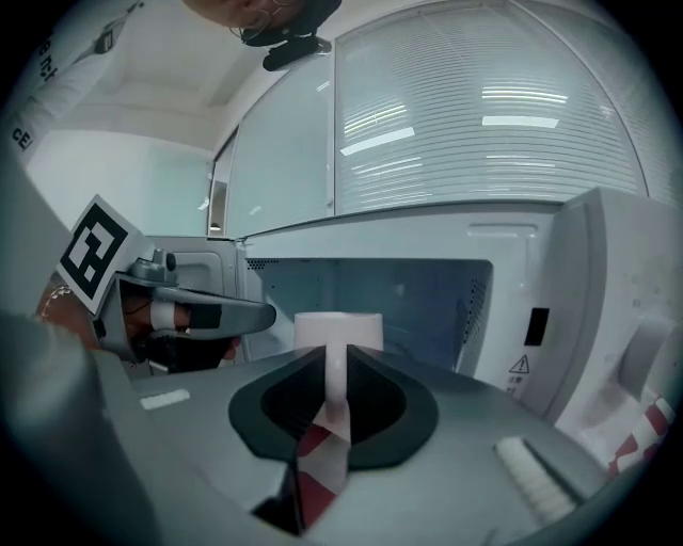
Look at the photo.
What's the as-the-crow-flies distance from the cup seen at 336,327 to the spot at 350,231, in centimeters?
7.3 centimeters.
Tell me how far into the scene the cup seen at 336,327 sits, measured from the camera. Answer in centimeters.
11.3 centimeters.
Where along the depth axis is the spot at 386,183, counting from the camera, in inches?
16.6 inches.
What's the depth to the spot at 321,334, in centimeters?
11.4 centimeters.
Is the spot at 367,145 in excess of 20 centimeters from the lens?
Yes.
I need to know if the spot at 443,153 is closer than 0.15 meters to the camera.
No.
